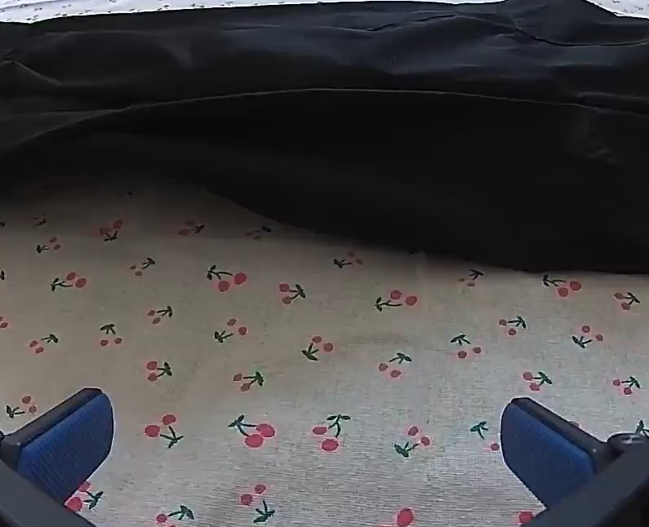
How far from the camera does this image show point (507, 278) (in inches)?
9.99

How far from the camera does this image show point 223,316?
9.53 inches

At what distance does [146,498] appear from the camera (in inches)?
7.20

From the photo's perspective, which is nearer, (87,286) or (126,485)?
(126,485)

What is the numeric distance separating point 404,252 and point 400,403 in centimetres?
7.9

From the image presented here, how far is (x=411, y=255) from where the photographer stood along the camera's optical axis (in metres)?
0.265

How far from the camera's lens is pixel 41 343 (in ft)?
0.761

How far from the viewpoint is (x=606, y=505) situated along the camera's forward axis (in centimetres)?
7.4

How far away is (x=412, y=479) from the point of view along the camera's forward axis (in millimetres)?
186

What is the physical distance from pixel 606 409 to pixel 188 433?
0.151m

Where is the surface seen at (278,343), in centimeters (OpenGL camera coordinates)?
(-1.7, -3.0, -23.1)

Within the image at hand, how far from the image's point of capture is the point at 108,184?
0.301m

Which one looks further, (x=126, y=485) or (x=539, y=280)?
(x=539, y=280)

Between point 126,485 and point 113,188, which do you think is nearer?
point 126,485

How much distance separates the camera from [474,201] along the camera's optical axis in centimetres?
26.0

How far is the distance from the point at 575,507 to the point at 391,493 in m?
0.116

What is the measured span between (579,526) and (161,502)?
0.148m

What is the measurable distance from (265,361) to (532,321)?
4.21 inches

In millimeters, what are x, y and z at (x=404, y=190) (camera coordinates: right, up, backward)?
(35, 31, -261)

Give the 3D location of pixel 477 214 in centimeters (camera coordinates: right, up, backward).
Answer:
(6.6, 2.1, -25.9)

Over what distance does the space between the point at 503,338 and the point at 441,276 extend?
40mm
